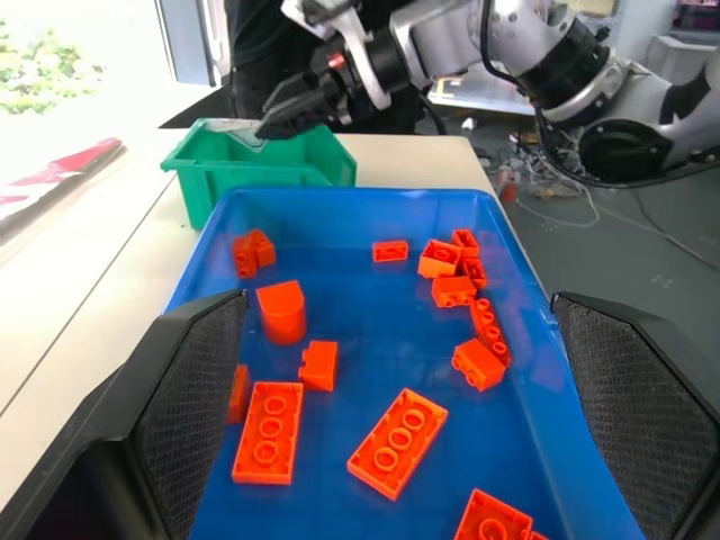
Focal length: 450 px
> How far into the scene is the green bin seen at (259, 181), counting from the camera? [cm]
Depth: 38.8 cm.
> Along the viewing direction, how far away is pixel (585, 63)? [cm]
Maybe 31.1 cm.
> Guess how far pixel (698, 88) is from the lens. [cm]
It's 28.6 cm away.
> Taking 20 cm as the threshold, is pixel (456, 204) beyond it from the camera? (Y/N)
Y.
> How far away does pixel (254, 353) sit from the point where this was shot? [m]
About 0.302 m.
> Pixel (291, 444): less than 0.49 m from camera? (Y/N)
Y.
